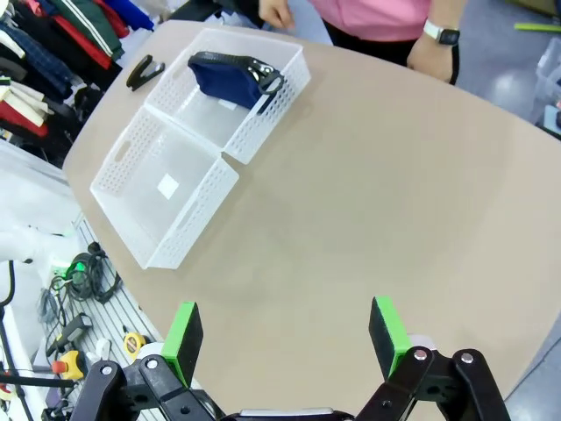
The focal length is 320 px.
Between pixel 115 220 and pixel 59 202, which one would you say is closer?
pixel 115 220

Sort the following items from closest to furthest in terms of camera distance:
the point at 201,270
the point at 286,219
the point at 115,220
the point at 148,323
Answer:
the point at 286,219 < the point at 201,270 < the point at 115,220 < the point at 148,323

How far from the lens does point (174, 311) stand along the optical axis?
498mm

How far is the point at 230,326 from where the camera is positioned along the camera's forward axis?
1.466ft

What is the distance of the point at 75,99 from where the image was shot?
246.2 centimetres

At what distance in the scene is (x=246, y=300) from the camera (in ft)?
1.472

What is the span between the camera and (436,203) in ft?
1.230

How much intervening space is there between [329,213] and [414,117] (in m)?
0.190

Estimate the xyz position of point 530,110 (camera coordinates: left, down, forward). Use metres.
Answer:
(-1.182, -0.503, 1.116)

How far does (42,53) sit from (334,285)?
72.61 inches

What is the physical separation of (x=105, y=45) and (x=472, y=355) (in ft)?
6.501

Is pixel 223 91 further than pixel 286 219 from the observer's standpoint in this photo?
Yes

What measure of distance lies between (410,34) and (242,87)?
0.355 meters

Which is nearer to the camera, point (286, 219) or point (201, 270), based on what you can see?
point (286, 219)

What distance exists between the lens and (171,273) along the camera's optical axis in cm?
52.5

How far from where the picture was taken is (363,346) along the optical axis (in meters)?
0.363

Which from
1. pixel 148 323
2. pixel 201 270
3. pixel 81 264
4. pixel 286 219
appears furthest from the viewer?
pixel 81 264

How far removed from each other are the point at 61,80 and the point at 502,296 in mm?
2068

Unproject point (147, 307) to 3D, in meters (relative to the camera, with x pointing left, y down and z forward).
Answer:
(0.241, 0.164, 0.527)

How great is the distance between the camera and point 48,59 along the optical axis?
125.3 cm

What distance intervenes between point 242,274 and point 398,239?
0.746 feet

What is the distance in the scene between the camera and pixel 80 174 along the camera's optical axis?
2.582 ft

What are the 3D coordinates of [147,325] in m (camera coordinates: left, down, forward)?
(0.321, 0.263, 0.692)
